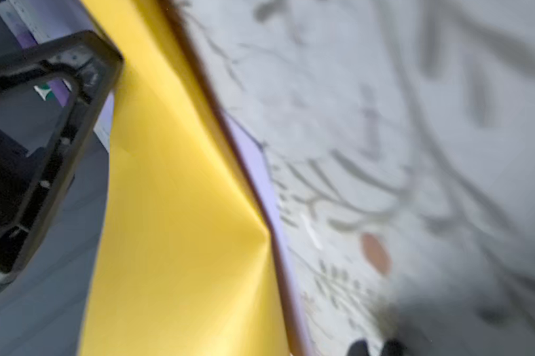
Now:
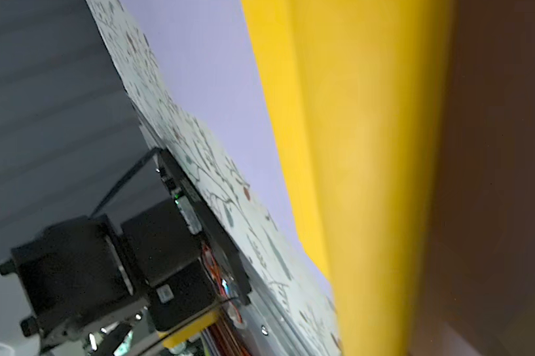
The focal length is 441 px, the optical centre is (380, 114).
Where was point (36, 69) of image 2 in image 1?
[88, 242]
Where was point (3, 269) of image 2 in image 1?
out of view
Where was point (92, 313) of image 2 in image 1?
out of view
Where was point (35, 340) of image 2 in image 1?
out of view
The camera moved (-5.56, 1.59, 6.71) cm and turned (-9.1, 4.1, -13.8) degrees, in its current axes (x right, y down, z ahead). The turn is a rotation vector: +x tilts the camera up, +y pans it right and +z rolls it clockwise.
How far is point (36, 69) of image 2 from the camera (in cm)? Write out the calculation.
In image 1: (88, 242)
Lens distortion: small, but non-square pixels can throw off triangulation
Estimated depth ≈ 56.3 cm
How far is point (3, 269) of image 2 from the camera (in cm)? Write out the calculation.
In image 1: out of view, so can't triangulate
Estimated depth ≈ 33.1 cm
